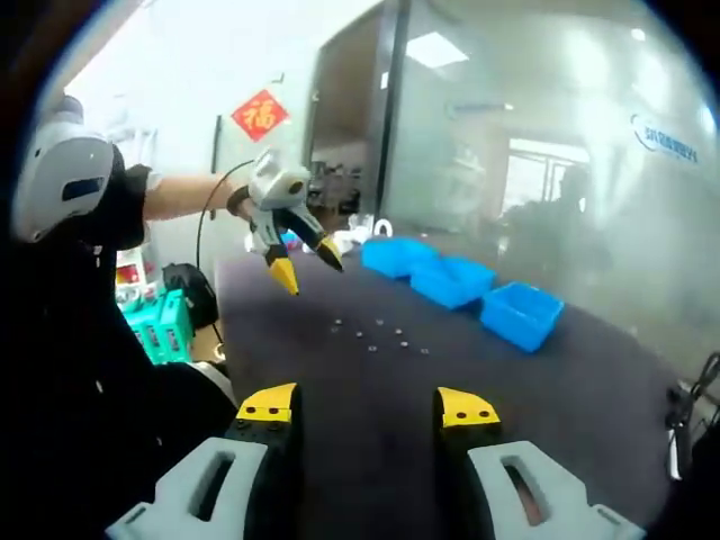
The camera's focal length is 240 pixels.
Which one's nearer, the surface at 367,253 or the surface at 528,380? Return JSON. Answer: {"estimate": "surface at 528,380"}
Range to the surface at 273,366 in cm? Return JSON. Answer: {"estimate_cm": 23.3}
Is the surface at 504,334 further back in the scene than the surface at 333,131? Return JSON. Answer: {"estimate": false}
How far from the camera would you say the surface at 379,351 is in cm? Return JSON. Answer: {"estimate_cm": 28.3}
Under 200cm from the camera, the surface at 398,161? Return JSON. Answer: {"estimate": true}
